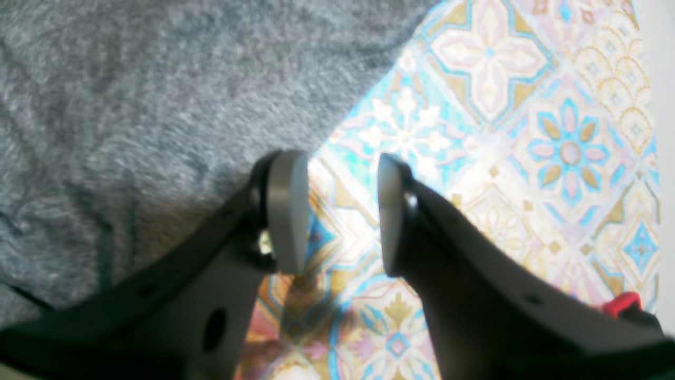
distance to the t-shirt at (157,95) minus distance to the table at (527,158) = -3.8 centimetres
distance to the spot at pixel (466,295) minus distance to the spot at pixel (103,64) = -9.1 centimetres
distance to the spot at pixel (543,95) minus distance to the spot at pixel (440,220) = 12.8 centimetres
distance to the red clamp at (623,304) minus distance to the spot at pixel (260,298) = 3.2 centimetres
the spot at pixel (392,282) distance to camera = 17.6 centimetres
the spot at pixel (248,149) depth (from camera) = 16.6 centimetres
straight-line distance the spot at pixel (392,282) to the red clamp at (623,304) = 16.5 centimetres
